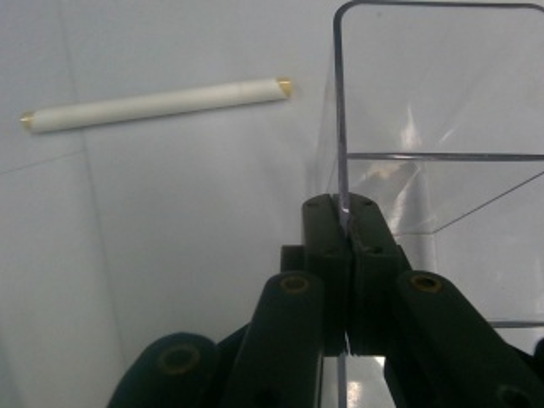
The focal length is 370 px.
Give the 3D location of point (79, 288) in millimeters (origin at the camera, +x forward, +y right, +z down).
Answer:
(193, -96, 42)

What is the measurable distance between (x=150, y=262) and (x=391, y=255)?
0.148 metres

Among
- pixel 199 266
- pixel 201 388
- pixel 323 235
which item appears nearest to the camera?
pixel 201 388

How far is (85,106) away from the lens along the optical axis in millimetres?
207

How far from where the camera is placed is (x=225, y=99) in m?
0.208

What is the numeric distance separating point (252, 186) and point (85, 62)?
12.7cm

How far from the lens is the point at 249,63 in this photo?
0.222 meters

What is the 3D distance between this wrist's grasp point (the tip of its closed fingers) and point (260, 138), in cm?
11.0

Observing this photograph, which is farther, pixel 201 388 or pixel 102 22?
pixel 102 22

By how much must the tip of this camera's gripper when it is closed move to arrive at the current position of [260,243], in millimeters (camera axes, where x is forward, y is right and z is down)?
(83, -24, 14)

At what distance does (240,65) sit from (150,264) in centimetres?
12.4

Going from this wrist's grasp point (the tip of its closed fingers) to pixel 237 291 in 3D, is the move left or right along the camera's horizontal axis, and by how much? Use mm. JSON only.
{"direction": "left", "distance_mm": 36}

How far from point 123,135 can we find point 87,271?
76 millimetres

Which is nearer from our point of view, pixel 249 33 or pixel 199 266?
pixel 199 266

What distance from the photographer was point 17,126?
0.218m

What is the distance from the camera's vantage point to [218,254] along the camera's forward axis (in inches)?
7.64

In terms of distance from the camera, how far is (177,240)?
19.7 cm

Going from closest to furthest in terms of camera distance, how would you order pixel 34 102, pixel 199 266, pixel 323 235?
1. pixel 323 235
2. pixel 199 266
3. pixel 34 102

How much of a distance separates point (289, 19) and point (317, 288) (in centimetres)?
20.5

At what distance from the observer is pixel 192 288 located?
0.190m

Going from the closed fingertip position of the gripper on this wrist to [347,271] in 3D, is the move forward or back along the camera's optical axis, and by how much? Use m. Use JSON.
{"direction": "back", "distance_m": 0.032}

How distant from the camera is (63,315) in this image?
0.624 ft

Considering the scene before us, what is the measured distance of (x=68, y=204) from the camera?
0.205 metres

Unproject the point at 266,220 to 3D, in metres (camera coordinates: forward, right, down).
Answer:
(0.198, -0.003, 0.009)

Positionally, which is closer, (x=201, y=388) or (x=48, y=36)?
(x=201, y=388)

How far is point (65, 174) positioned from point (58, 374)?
10.1 centimetres

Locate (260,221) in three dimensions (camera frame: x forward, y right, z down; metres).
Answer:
(0.197, -0.005, 0.009)
